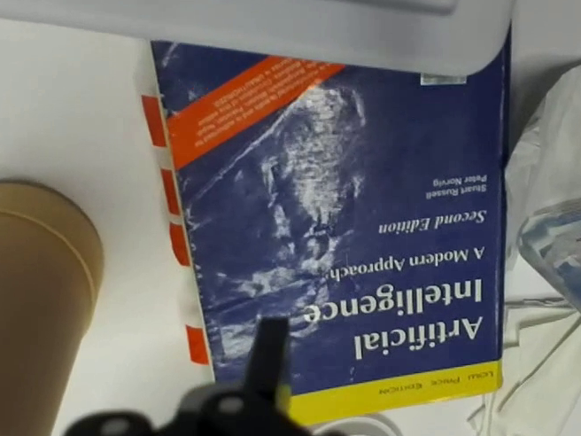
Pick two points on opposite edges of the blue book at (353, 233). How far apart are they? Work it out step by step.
True span ≈ 18.2 cm
Edges: (186, 231), (503, 236)
Span in the image = √((503 − 186)² + (236 − 231)²) = 317 px
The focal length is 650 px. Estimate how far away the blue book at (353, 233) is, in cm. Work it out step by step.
Distance from the camera = focal length × true span ÷ span in the image = 650 × 18.2 ÷ 317 = 37.3 cm
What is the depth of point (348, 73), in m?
0.33
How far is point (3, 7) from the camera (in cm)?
22.2
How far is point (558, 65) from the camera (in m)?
0.39
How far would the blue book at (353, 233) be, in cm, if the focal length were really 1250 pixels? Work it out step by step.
Distance from the camera = focal length × true span ÷ span in the image = 1250 × 18.2 ÷ 317 = 71.8 cm
